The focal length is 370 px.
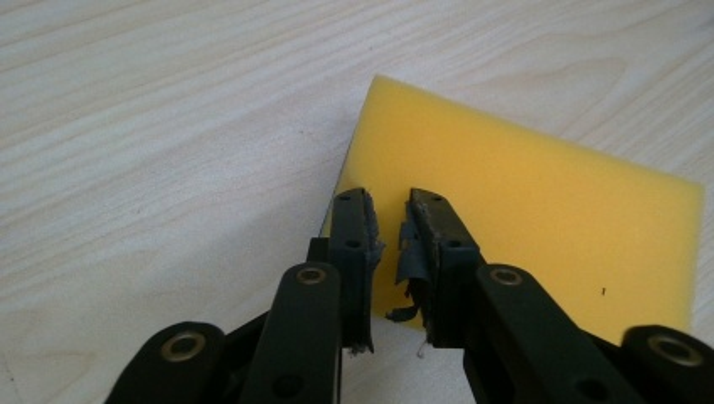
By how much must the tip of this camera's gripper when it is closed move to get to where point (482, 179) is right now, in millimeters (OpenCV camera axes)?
(31, -15, 6)

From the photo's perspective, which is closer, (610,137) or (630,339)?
(630,339)

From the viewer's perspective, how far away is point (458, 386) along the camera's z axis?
0.129 metres

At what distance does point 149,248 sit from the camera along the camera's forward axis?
0.129m

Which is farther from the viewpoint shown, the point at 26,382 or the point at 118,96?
the point at 118,96

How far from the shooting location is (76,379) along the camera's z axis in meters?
0.118

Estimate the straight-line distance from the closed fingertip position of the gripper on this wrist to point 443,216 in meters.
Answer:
0.028

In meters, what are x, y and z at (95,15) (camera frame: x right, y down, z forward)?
(-0.106, -0.075, 0.146)

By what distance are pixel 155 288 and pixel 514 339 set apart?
118 mm

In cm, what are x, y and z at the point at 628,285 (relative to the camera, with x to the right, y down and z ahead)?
(8.5, 2.6, 11.3)

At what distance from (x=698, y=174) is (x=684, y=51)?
6.1 cm

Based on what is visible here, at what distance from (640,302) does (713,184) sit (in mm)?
93

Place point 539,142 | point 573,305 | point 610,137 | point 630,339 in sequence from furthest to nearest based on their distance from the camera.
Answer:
point 610,137 → point 539,142 → point 573,305 → point 630,339

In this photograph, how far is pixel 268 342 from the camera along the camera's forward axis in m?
0.055

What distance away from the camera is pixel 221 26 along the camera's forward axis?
0.495 ft

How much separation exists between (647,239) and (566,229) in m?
0.030

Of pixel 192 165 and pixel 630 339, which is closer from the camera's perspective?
pixel 630 339

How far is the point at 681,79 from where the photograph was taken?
0.550 ft

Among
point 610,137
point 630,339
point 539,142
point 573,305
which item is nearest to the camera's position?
point 630,339

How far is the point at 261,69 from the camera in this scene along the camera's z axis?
14.8cm

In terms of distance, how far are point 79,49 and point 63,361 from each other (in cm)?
11.5

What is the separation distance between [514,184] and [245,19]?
0.126 metres

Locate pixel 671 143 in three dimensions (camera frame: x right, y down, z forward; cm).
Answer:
(13.8, -2.6, 16.0)

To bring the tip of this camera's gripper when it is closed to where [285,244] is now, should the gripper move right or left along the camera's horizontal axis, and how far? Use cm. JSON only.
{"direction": "left", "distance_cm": 3.6}

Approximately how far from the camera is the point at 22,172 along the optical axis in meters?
0.131

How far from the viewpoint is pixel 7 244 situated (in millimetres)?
125

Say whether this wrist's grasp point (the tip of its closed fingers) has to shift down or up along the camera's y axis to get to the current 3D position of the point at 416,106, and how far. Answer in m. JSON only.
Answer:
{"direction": "up", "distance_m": 0.036}
